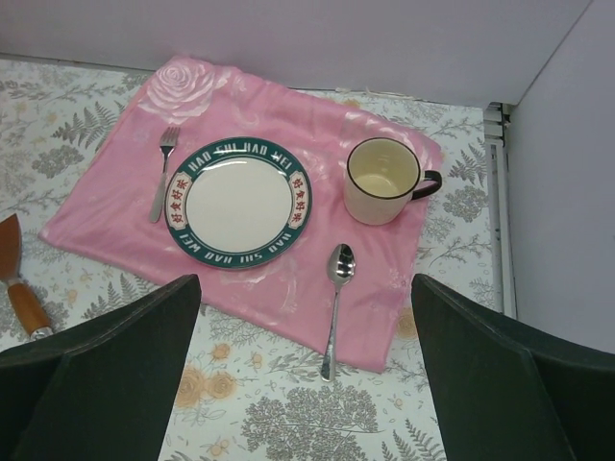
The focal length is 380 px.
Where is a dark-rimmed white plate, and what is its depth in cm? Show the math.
Location: (238, 202)
Endpoints: (163, 203), (311, 203)
Span in the image = 311 - 163 = 148 px
Real span ~ 20.0 cm
Depth = focal length * real span / span in the image = 380 * 20.0 / 148 = 51.4 cm
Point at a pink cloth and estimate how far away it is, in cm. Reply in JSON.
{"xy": [106, 192], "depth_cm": 53.0}
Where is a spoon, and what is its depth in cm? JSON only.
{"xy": [336, 283], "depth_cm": 48.3}
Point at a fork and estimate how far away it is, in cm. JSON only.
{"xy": [159, 199], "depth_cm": 53.2}
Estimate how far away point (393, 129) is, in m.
0.55
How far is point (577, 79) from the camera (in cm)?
45.7
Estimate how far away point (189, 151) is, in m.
0.56
